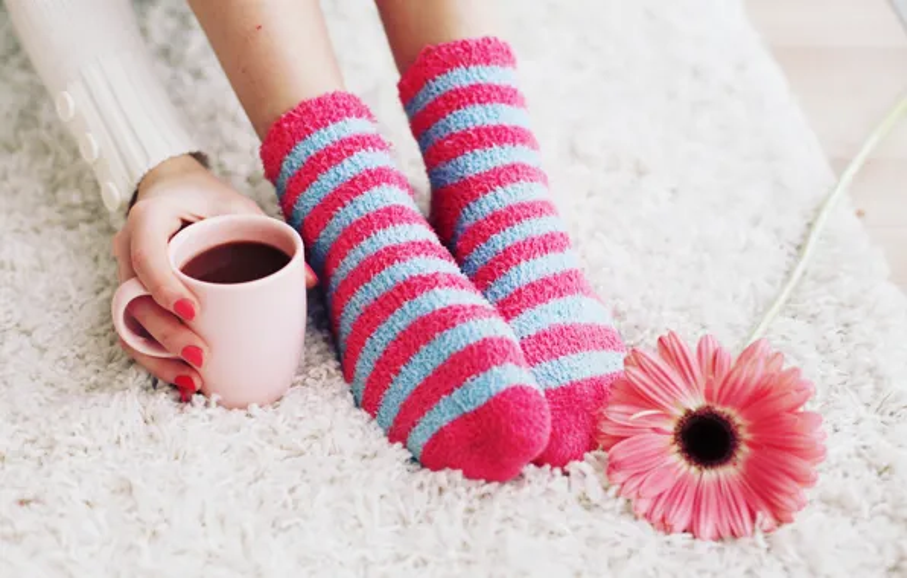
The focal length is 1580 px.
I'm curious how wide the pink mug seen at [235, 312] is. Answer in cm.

about 9.4 centimetres

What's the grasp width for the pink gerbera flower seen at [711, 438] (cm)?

about 10.7 centimetres

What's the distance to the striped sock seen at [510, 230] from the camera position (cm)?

about 87.0 centimetres

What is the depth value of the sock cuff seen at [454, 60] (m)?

about 0.900 metres

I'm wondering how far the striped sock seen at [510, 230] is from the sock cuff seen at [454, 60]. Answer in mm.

about 107 millimetres

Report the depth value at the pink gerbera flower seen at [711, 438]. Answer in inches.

about 30.8 inches

